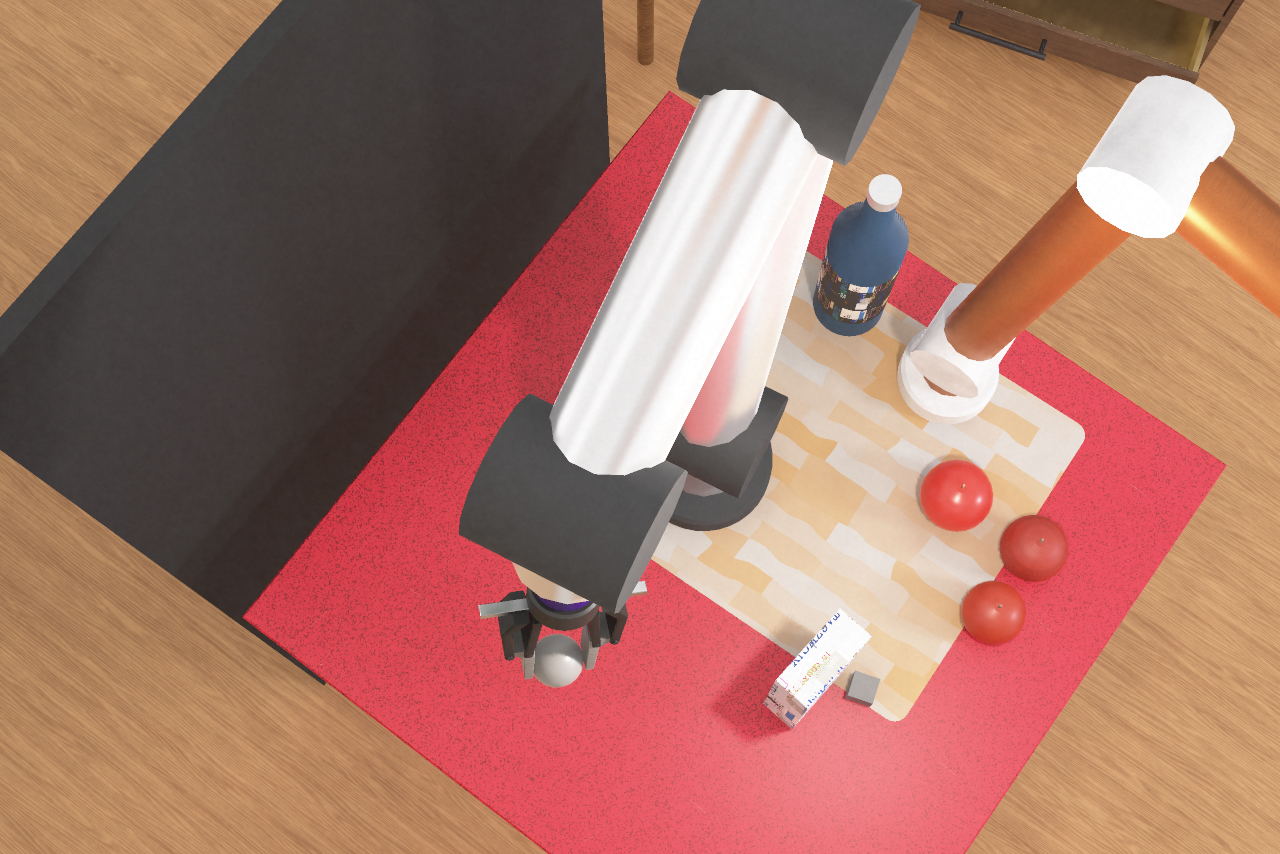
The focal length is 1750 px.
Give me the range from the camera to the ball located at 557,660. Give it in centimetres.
138 cm
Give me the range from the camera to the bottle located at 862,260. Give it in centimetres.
167 cm
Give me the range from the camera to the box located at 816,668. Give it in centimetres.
159 cm
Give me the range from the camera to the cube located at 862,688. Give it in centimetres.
173 cm
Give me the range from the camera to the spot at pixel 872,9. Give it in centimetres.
105 cm
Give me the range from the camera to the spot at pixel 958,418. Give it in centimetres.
181 cm
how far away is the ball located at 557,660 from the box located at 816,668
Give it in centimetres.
31 cm
